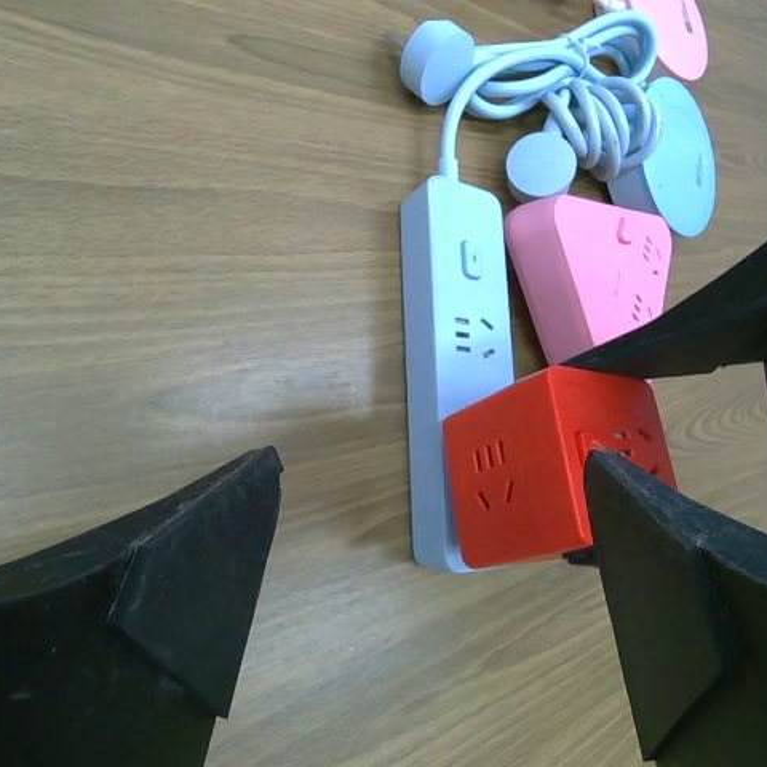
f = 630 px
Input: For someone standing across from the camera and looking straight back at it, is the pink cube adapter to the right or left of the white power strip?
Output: Left.
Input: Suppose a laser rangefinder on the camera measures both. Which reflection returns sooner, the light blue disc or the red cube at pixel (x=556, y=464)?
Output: The red cube.
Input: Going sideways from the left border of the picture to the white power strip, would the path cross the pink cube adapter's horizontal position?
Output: No.
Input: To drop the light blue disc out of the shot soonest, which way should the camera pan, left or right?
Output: Left.
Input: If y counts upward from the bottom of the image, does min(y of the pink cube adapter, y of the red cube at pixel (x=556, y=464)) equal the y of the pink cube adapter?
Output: No.
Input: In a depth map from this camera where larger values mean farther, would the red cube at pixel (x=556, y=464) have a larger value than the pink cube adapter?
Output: No.
